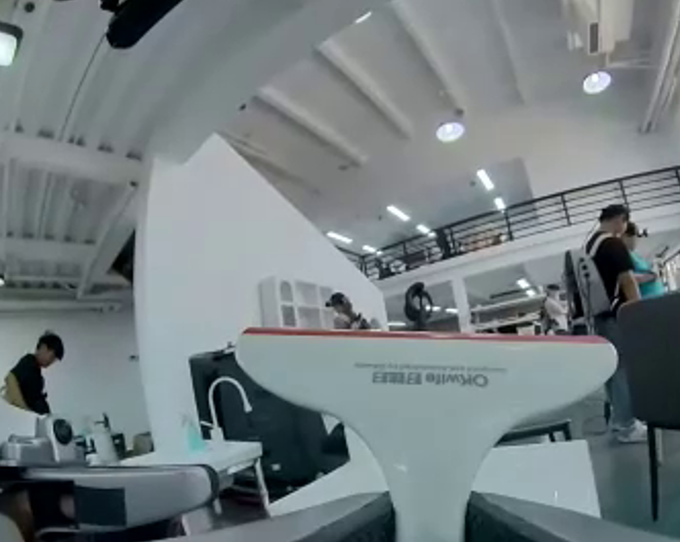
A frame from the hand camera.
How far away does pixel 666,526 sit from the point where this was shot? (in m) Leave out the unit.
0.4

i need the depth for pixel 273,133
(in m) Leave out the unit.
6.1

Pixel 171,320 further away than pixel 310,311? Return a boolean.
False

Depth estimate for pixel 558,181, please. (in m) Leave out the unit.
4.9

Of pixel 498,74 and pixel 556,485, which has the smaller depth?
pixel 556,485

